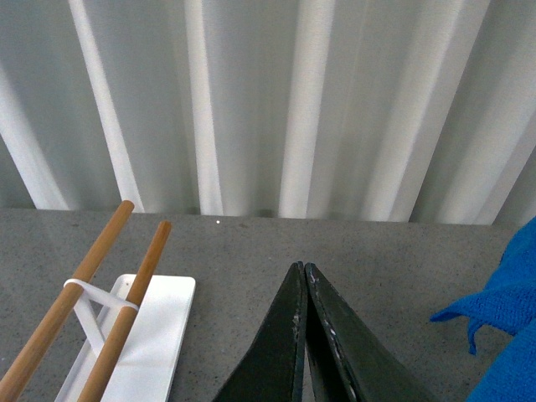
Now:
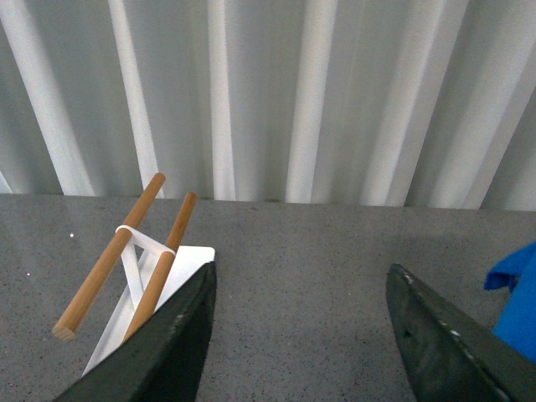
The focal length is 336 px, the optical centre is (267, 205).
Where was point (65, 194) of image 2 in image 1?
[36, 208]
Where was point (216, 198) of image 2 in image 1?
[202, 212]
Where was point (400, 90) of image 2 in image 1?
[409, 96]
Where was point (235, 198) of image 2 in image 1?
[223, 213]
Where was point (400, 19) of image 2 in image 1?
[411, 14]
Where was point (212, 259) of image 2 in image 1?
[191, 292]
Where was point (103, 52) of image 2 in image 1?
[67, 52]
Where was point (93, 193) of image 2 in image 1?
[67, 206]
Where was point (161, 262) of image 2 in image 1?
[118, 323]
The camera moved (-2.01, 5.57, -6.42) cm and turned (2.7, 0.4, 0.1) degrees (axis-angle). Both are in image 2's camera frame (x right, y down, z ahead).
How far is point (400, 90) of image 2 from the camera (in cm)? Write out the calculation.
In image 1: (409, 96)
Lens distortion: small
Without the rotation = (409, 96) rotated by (-2.7, -0.4, -0.1) degrees = (404, 113)
Parallax in y = 113 − 90 = 23 px
Pixels from centre = 113 − 205 = -92 px
Depth = (focal length × move down − pixels from centre × move ahead) / parallax = (336 × 5.57 − (-92) × (-6.42)) / 23 = (1871.52 − 590.64) / 23 = 1280.88 / 23 = 55.7 cm
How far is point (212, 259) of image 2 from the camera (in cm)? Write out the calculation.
In image 1: (191, 292)
Lens distortion: small
Without the rotation = (191, 292) rotated by (-2.7, -0.4, -0.1) degrees = (188, 309)
Parallax in y = 309 − 259 = 50 px
Pixels from centre = 309 − 205 = 104 px
Depth = (focal length × move down − pixels from centre × move ahead) / parallax = (336 × 5.57 − 104 × (-6.42)) / 50 = (1871.52 − (-667.68)) / 50 = 2539.2 / 50 = 50.8 cm
